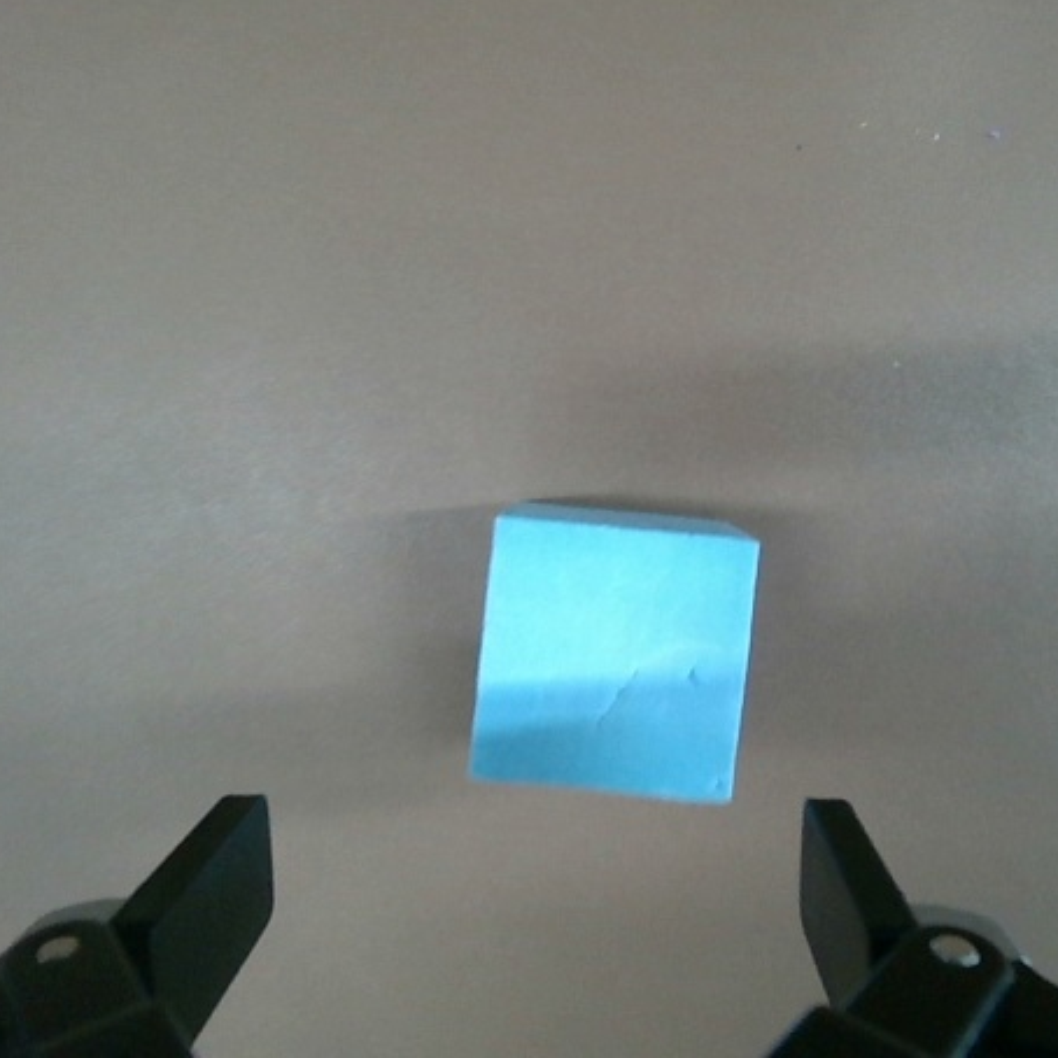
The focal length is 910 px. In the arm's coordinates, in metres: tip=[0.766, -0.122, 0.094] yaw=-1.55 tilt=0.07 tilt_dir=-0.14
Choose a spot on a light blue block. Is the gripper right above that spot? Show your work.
Light blue block: pixel (618, 614)
Where the gripper would land: (545, 780)
Gap right in the picture ≈ 0.017 m
Gap up in the picture ≈ 0.038 m
Picture right, in the arm's axes = (cos(yaw), sin(yaw)) = (cos(-1.55), sin(-1.55)) = (0.021, -1.000)
Picture up, in the arm's axes = (-sin(yaw), cos(yaw)) = (1.000, 0.021)
Move = gap right × picture right + gap up × picture up = 0.017 × (0.021, -1.000) + 0.038 × (1.000, 0.021) = (0.038, -0.016) m
Goal = tip + move = (0.766, -0.122) + (0.038, -0.016) = (0.804, -0.138) m
Length of the move = √(0.038² + (-0.016)²) = 0.041 m
Lined up (within 0.02 m)? 0.041 ≥ 0.02, so no
